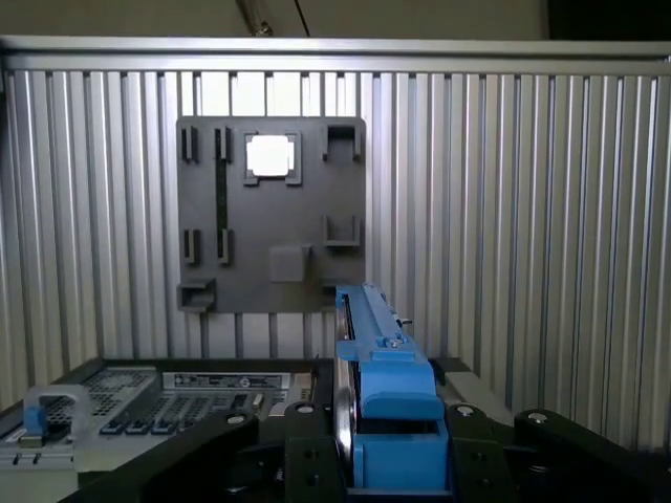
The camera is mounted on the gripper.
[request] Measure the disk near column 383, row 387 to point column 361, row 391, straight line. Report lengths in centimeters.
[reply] about 0.6 cm
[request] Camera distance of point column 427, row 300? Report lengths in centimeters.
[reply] about 47.9 cm
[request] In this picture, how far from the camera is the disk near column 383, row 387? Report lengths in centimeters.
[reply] about 11.0 cm
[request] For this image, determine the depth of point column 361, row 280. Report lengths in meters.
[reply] about 0.466 m
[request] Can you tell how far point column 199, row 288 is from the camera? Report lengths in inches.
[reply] about 17.5 in
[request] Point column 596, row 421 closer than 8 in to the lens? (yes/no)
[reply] no
